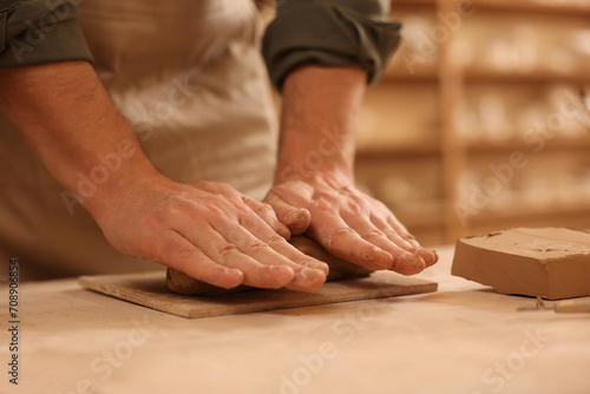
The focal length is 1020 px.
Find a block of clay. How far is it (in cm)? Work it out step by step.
Pixel: (299, 243)
Opposite edges: (169, 286), (367, 269)
Span in pixels = √((367 − 169)² + (286 − 269)²) = 199 px
Real span ≈ 16.8 cm
Depth = focal length × real span ÷ span in pixels = 1020 × 16.8 ÷ 199 = 86.1 cm
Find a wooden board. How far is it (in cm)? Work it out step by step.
Pixel: (248, 300)
Opposite edges: (78, 282), (436, 289)
Span in pixels = √((436 − 78)² + (289 − 282)²) = 358 px
Real span ≈ 28.5 cm
Depth = focal length × real span ÷ span in pixels = 1020 × 28.5 ÷ 358 = 81.2 cm
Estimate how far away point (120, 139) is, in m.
0.898
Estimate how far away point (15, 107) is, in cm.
90.5
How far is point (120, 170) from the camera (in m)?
0.879
